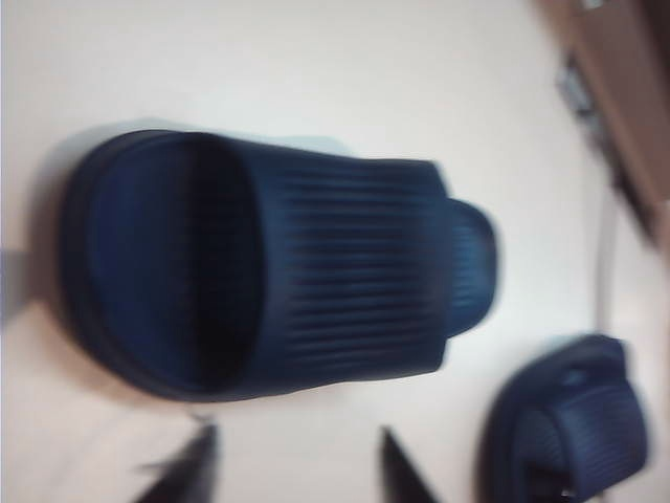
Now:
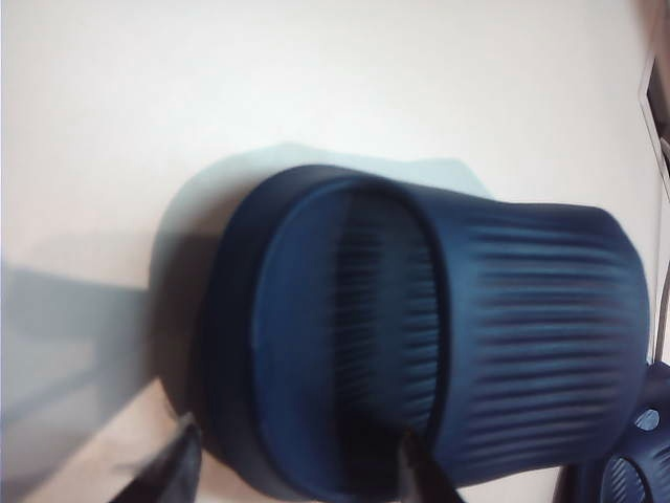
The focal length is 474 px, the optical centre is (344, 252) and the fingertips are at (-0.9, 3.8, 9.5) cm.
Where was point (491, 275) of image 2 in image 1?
[303, 211]
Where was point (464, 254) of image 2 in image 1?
[277, 192]
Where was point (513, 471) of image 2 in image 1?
[340, 377]
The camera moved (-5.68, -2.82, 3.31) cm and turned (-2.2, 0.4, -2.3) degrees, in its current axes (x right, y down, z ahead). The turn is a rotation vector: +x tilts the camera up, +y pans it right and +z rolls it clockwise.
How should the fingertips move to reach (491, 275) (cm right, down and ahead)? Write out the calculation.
In image 1: (303, 211)
Lens distortion: small
Corrected for the turn = (303, 211) rotated by (2.2, -0.4, 2.3) degrees = (302, 191)
Parallax in x = 302 - 491 = -189 px
Pixels from centre = 302 - 344 = -42 px
Depth = (focal length · move right - pixels from centre · move ahead) / parallax = (474 · (-5.68) - (-42) · 3.31) / (-189) = (-2692.32 - (-139.02)) / (-189) = -2553.3 / (-189) = 13.5 cm
Right of the camera = (x - centre x) · depth / focal length = (491 - 344) · 13.5 / 474 = 4.2 cm
Down from the camera = (y - centre y) · depth / focal length = (275 - 252) · 13.5 / 474 = 0.7 cm
From the fingertips = (right, down, depth) - fingertips = (4.2, 0.7, 13.5) - (-0.9, 3.8, 9.5) = (5.1, -3.1, 4.0) cm
Would closing now pinch that exact spot? no
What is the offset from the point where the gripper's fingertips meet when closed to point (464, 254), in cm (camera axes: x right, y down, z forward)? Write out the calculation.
In image 1: (277, 192)
Lens distortion: small
Corrected for the turn = (277, 192) rotated by (2.2, -0.4, 2.3) degrees = (276, 171)
Parallax in x = 276 - 464 = -188 px
Pixels from centre = 276 - 344 = -68 px
Depth = (focal length · move right - pixels from centre · move ahead) / parallax = (474 · (-5.68) - (-68) · 3.31) / (-188) = (-2692.32 - (-225.08)) / (-188) = -2467.24 / (-188) = 13.1 cm
Right of the camera = (x - centre x) · depth / focal length = (464 - 344) · 13.1 / 474 = 3.3 cm
Down from the camera = (y - centre y) · depth / focal length = (254 - 252) · 13.1 / 474 = 0.1 cm
From the fingertips = (right, down, depth) - fingertips = (3.3, 0.1, 13.1) - (-0.9, 3.8, 9.5) = (4.2, -3.7, 3.6) cm
Would closing now pinch that exact spot? no
